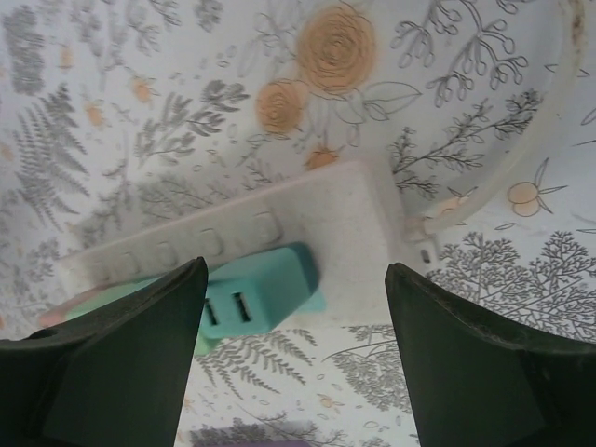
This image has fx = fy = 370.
Does the outlet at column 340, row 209 sit within 1 cm of the gripper's aim axis? Reply YES or NO.

NO

Is a 1 cm forward movement of the gripper going to undershoot the outlet with the fingertips? Reply YES or NO.

YES

Spatially speaking, is the gripper on the right-hand side of the teal plug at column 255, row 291? Reply YES or NO.

YES

With respect to the picture, does the teal plug head down or up to reach the outlet?

Up

